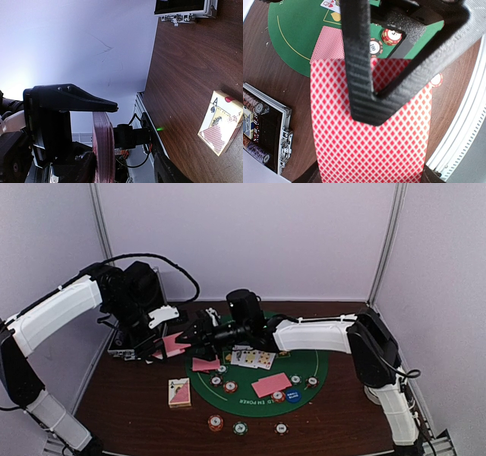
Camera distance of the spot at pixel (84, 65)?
Close to 49.3 cm.
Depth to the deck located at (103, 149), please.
The camera is 8.6 cm from the deck located at (103, 149).
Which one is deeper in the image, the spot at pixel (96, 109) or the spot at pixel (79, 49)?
The spot at pixel (79, 49).
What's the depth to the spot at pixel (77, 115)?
That's 61.6 cm.
